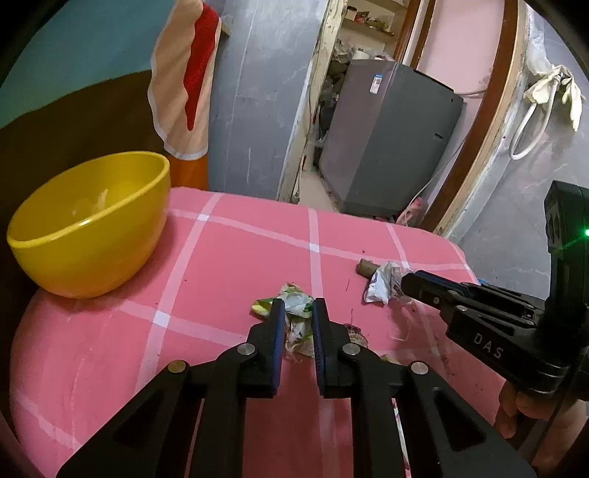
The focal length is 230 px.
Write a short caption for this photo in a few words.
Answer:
Gripper over crumpled wrappers on pink cloth
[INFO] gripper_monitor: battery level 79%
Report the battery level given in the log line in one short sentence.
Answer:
The battery level is 79%.
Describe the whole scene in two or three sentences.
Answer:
A black two-fingered gripper reaches over a pink surface with pale crossing lines, where crumpled wrappers lie and a yellow bowl sits at the left. Another black device, held by a hand, comes in from the right. Behind them are grey walls and a doorway with a large grey appliance that looks like a refrigerator.
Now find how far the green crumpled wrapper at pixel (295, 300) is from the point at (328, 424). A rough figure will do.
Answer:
80mm
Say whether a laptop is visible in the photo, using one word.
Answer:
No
